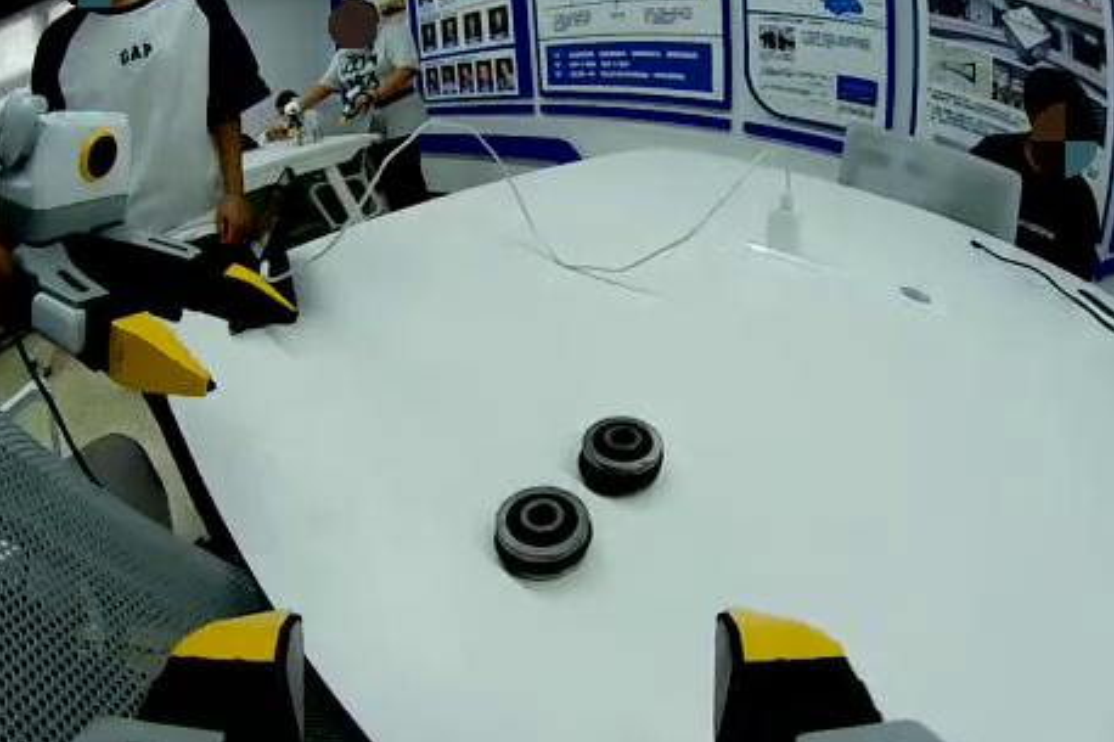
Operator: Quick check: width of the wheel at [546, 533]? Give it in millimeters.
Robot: I'd put it at 41 mm.
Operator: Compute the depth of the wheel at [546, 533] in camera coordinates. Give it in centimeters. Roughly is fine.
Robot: Estimated at 21 cm.
